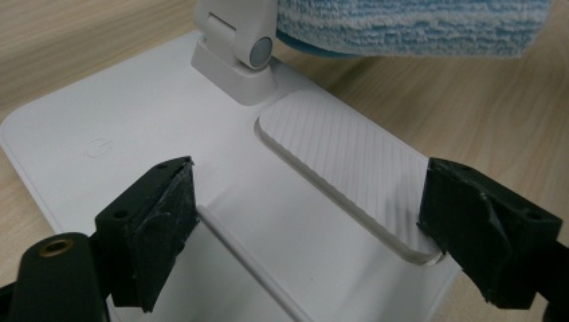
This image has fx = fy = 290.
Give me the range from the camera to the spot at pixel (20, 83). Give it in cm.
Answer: Looks like 15.2 cm.
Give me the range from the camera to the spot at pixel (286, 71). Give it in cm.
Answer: Looks like 15.1 cm.
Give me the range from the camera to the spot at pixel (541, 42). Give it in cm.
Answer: Looks like 23.4 cm.
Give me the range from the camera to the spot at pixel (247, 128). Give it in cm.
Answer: Looks like 12.8 cm.
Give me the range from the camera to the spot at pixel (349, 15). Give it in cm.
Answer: Looks like 10.6 cm.
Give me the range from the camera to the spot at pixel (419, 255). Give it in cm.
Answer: Looks like 9.8 cm.
